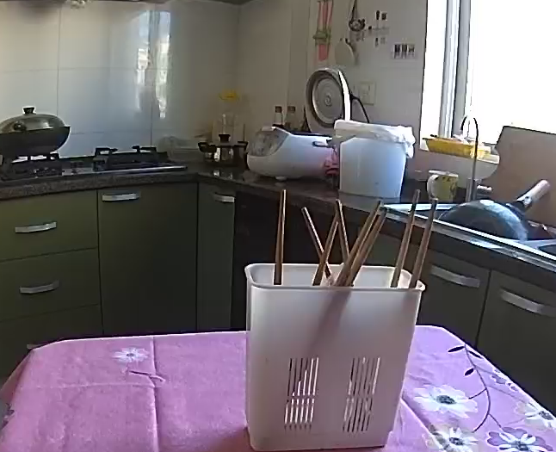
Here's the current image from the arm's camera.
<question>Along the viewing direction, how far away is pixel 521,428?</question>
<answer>approx. 49.9 centimeters</answer>
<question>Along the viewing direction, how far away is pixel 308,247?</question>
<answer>approx. 150.2 centimeters</answer>
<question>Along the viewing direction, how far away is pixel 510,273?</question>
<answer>approx. 95.4 centimeters</answer>
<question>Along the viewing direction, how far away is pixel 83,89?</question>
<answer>approx. 224.1 centimeters</answer>
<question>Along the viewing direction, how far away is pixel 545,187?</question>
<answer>approx. 136.8 centimeters</answer>
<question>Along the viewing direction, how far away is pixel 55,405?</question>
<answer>approx. 49.0 centimeters</answer>
